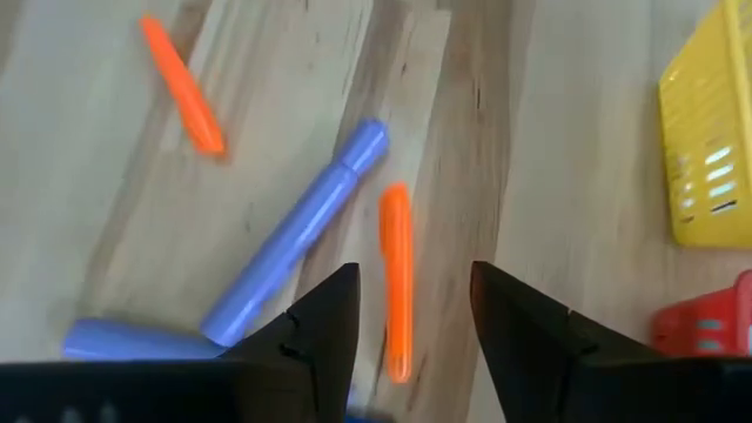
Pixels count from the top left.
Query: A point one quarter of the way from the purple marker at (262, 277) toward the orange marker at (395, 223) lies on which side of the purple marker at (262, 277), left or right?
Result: right
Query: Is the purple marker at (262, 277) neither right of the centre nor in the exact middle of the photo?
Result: yes
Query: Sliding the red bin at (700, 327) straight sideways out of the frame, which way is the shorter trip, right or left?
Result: right
